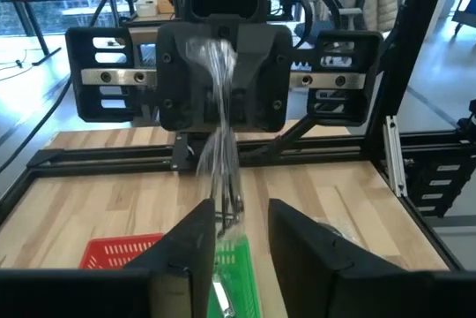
* **fingertip distance (the green basket near x=234, y=265):** 32.8 cm
* **fingertip distance (the red basket near x=108, y=252):** 36.1 cm
